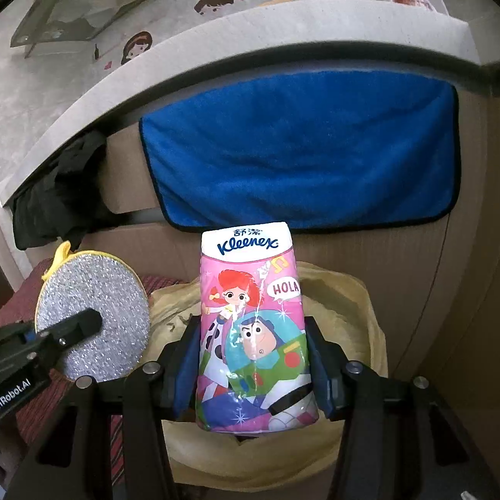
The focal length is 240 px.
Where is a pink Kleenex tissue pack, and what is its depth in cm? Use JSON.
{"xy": [254, 377], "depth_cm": 8.9}
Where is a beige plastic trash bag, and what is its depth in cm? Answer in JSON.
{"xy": [205, 459], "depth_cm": 13.3}
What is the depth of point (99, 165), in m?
0.298
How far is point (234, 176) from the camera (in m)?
0.239
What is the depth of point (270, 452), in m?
0.133
